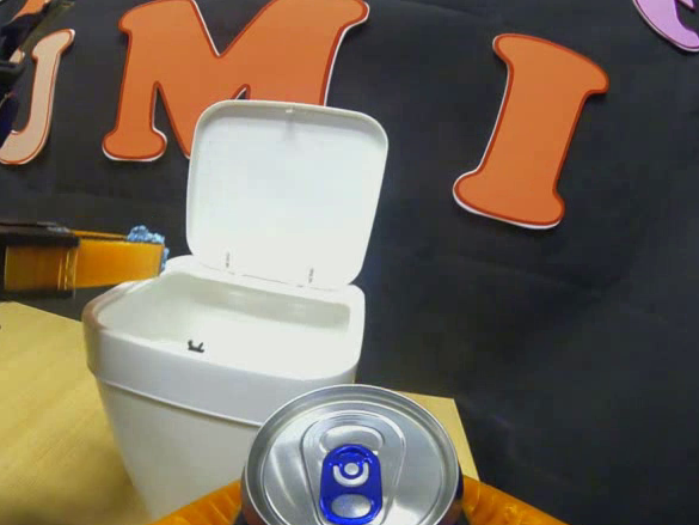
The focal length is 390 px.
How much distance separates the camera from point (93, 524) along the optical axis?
24.9 centimetres

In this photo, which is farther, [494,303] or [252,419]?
[494,303]

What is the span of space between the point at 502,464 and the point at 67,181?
0.995 metres

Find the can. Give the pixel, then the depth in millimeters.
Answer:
(351,477), 88 millimeters

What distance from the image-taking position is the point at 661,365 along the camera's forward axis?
0.437m

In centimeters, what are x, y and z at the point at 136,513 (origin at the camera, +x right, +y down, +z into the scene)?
(-24.3, 30.6, 28.9)

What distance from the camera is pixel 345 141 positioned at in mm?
336

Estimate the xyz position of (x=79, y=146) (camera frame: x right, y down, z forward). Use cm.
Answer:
(-41.6, -22.6, 46.6)

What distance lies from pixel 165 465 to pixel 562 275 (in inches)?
22.16

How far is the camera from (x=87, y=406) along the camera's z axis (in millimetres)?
437

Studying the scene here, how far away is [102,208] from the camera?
1.713 feet

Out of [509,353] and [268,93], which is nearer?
[268,93]

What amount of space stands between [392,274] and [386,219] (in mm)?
93

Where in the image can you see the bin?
(222, 353)

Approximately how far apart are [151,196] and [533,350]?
668mm

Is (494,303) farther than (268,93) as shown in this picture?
Yes

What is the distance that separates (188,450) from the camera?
226mm

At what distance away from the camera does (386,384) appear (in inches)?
25.47

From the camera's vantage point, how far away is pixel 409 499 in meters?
0.084
